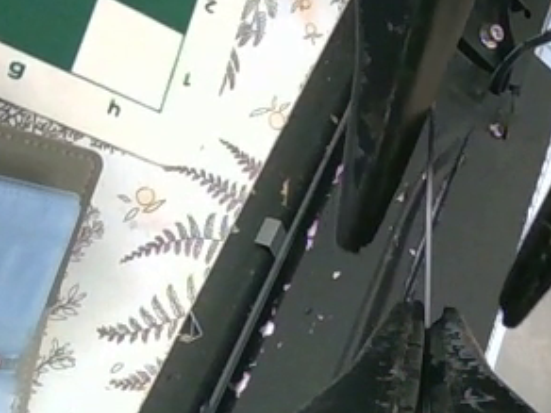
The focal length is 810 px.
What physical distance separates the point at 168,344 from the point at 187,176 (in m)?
0.070

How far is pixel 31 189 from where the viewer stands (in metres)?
0.276

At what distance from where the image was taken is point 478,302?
0.415 metres

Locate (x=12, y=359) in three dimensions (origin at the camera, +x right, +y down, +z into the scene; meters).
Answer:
(-0.089, 0.053, 0.302)

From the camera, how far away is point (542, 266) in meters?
0.123

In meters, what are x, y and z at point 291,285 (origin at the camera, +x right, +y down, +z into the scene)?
(0.009, 0.035, 0.366)

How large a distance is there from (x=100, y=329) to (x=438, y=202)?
7.08 inches

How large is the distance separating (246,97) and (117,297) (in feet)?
0.346

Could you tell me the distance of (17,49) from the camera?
32.5 centimetres

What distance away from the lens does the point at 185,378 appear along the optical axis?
0.337m

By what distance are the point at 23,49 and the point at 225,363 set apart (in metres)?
0.144

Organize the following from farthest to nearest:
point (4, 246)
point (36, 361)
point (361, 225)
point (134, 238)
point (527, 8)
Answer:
1. point (527, 8)
2. point (134, 238)
3. point (36, 361)
4. point (4, 246)
5. point (361, 225)

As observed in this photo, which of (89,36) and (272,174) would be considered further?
(272,174)

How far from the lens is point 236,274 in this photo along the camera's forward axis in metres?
0.357

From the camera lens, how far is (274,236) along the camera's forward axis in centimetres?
36.8

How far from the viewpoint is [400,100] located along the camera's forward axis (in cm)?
11.9

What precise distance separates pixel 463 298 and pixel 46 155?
220 millimetres

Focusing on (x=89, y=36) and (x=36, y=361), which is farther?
(x=89, y=36)

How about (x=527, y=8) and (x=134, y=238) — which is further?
(x=527, y=8)

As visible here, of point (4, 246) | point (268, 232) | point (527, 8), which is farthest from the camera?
point (527, 8)

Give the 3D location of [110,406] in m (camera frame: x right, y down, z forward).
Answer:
(-0.060, 0.075, 0.320)

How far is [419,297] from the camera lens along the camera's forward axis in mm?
395
